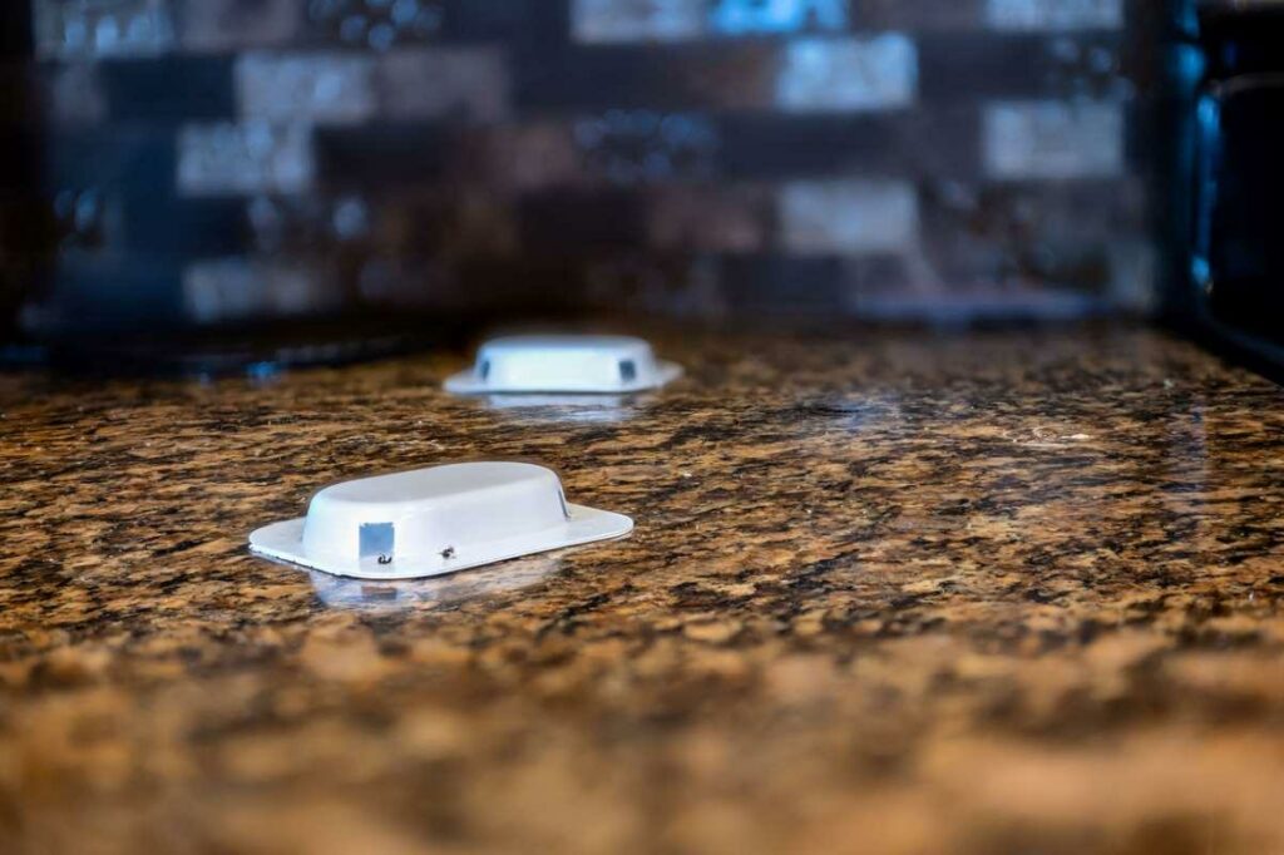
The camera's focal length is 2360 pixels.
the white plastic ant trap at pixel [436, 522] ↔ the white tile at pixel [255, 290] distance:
37.0cm.
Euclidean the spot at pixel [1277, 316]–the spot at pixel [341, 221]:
29.6cm.
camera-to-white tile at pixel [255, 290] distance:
77.2cm.
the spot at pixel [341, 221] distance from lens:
76.6cm.
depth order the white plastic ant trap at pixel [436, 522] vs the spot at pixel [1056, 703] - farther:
The white plastic ant trap at pixel [436, 522].
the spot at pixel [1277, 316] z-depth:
66.8cm.
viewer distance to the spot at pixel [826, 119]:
74.5cm.
